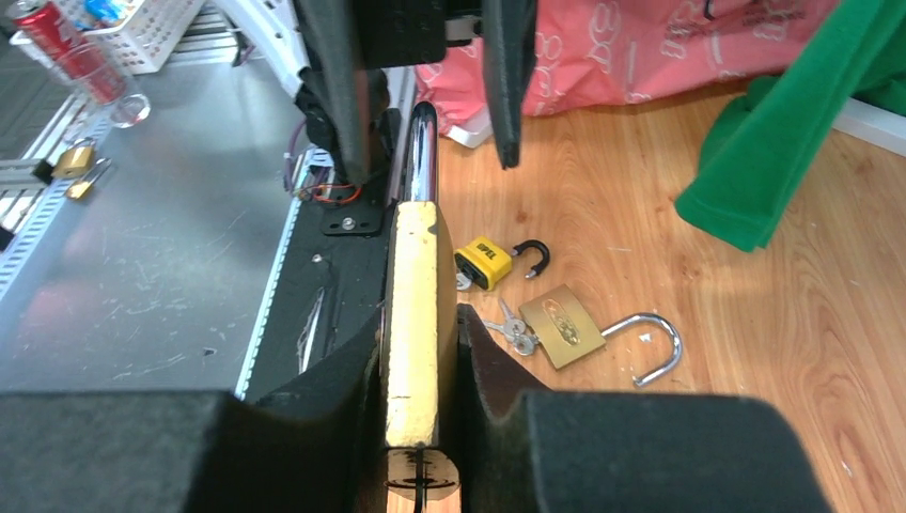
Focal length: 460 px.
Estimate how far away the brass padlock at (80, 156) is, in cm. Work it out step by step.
Real size ≈ 6.5 cm
Edges: (59, 178), (94, 143)
Size in pixels = sqrt((94 - 59)^2 + (178 - 143)^2) = 49 px
Distance = focal length * real size / size in pixels = 460 * 6.5 / 49 = 61.0 cm
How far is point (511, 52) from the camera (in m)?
0.145
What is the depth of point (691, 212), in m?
0.314
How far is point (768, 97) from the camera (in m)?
0.248
